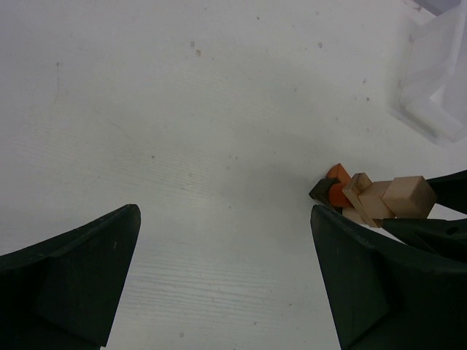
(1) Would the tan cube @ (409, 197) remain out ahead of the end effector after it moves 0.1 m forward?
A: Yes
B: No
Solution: B
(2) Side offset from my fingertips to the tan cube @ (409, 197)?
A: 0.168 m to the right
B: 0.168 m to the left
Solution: A
